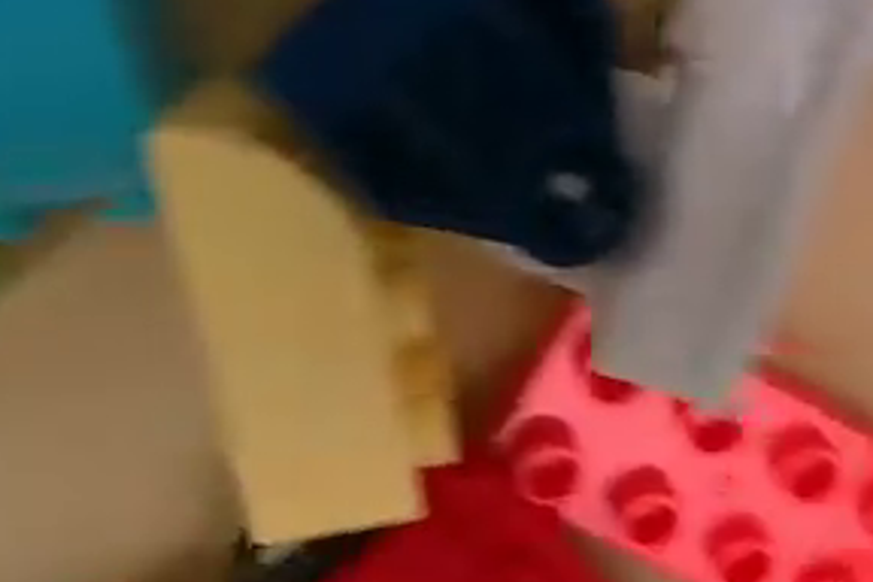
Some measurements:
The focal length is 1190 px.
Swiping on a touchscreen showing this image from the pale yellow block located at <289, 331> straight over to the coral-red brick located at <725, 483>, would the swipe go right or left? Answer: Right.
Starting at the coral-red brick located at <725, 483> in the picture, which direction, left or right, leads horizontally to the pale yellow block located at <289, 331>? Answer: Left.
